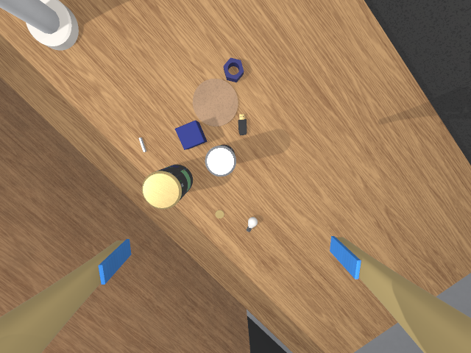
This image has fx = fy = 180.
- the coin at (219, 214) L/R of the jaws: Left
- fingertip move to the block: Left: 0.084 metres, up: 0.068 metres and forward: 0.304 metres
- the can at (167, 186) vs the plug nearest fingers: The can
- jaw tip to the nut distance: 0.402 metres
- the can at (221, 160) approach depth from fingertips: 0.216 metres
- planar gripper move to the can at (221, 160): Left: 0.017 metres and up: 0.023 metres
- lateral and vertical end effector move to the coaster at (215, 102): Left: 0.035 metres and up: 0.141 metres
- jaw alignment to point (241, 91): Right: 0.023 metres and up: 0.165 metres
